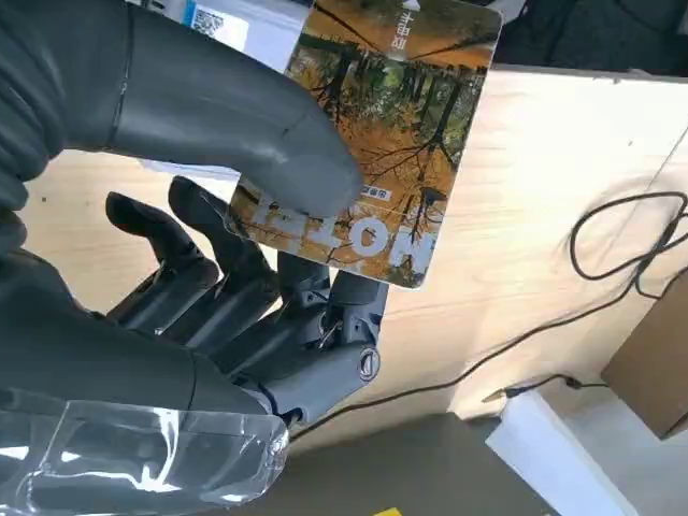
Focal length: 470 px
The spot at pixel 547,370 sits 63.0 centimetres from the camera.
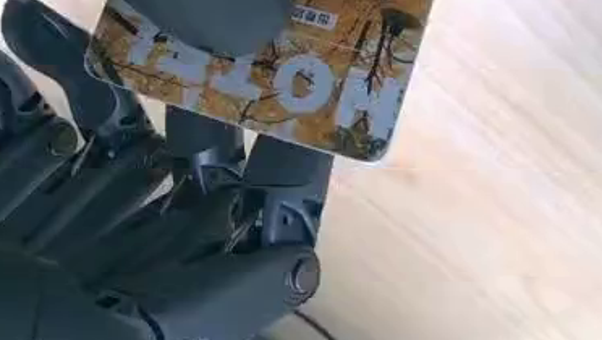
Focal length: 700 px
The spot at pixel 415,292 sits 38.5 centimetres from the camera.
